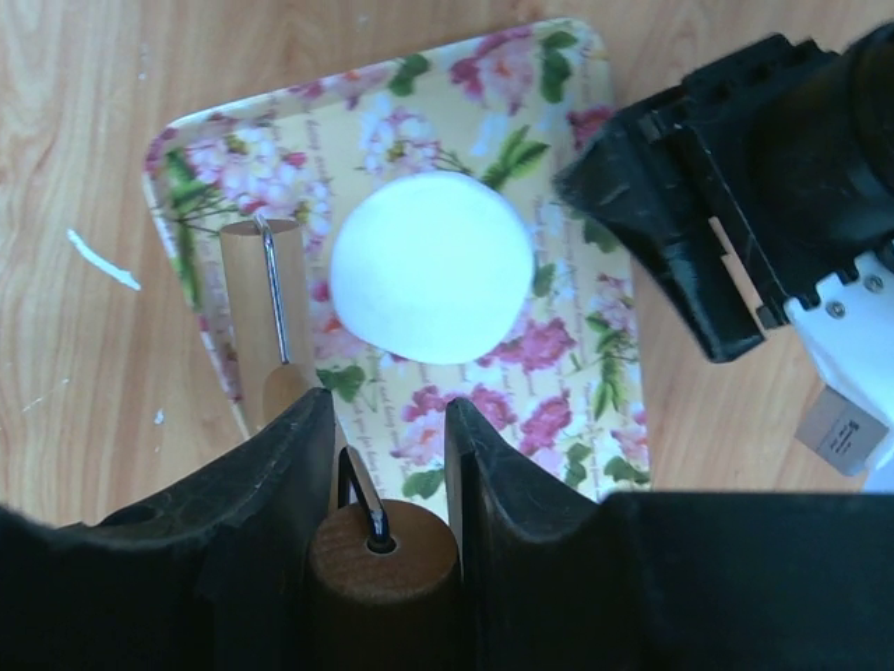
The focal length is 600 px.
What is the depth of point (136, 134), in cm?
23.0
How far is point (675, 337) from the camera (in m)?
0.372
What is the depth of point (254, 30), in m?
0.234
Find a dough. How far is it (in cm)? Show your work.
Location: (432, 255)
Edge pixels: (395, 352), (469, 177)
Size in pixels = √((469 − 395)² + (352 − 177)²) = 190 px
True size ≈ 8.9 cm
Distance = focal length × true size / size in pixels = 600 × 8.9 / 190 = 28.1 cm
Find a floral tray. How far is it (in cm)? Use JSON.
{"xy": [485, 108], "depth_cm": 27.8}
